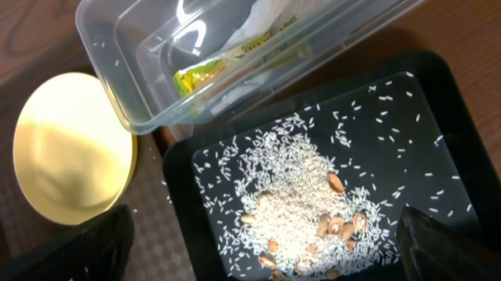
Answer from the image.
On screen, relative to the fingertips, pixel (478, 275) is lower.
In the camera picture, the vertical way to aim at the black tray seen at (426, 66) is up.
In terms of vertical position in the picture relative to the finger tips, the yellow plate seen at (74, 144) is further up.
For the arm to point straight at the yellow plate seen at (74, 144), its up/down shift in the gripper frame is 0.087m down.
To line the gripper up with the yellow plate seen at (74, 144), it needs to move 0.244m left.
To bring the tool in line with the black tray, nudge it right.
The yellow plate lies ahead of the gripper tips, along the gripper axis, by 0.233m.
